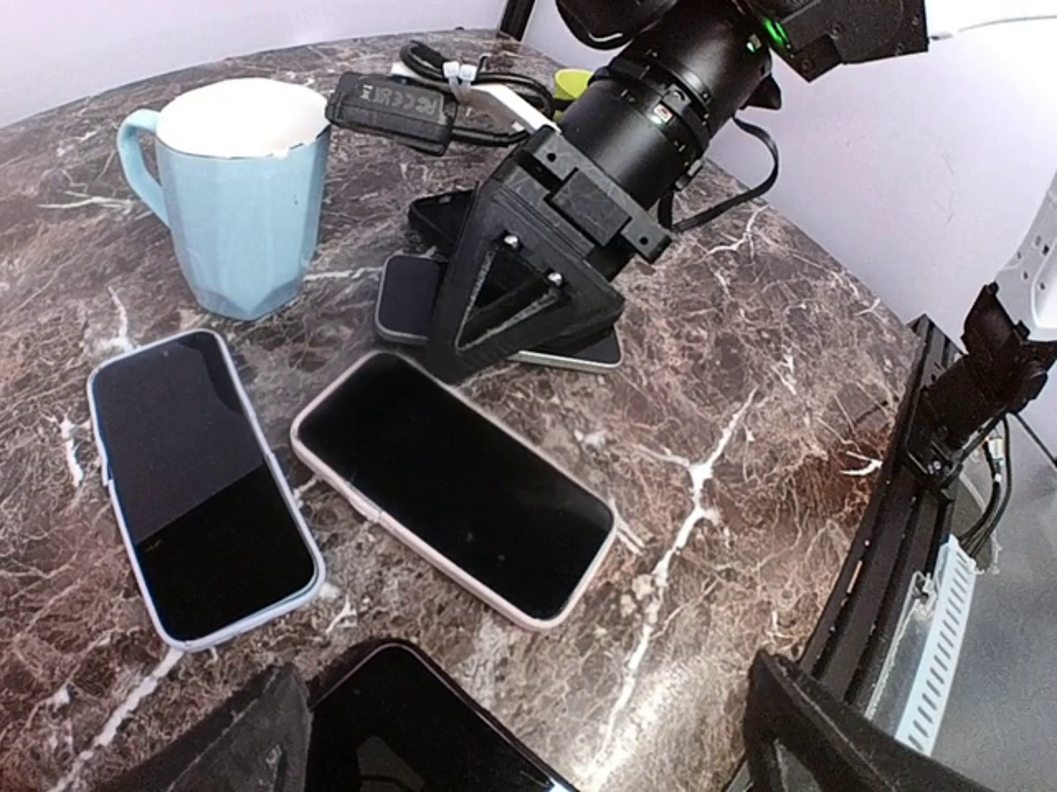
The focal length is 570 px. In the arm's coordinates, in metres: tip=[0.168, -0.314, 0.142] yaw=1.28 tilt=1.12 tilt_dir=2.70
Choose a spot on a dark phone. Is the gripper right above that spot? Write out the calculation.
Dark phone: pixel (393, 730)
Where the gripper would land: (427, 740)
Gap right in the picture: about -0.013 m
Gap up in the picture: about 0.004 m
Picture right, in the arm's axes = (cos(yaw), sin(yaw)) = (cos(1.28), sin(1.28)) = (0.287, 0.958)
Picture up, in the arm's axes = (-sin(yaw), cos(yaw)) = (-0.958, 0.287)
Move = gap right * picture right + gap up * picture up = -0.013 * (0.287, 0.958) + 0.004 * (-0.958, 0.287) = (-0.008, -0.011) m
New position = tip + move = (0.168, -0.314) + (-0.008, -0.011) = (0.160, -0.325) m
Length of the move = sqrt((-0.008)^2 + (-0.011)^2) = 0.014 m
Lined up (within 0.02 m)? 0.014 < 0.02, so yes
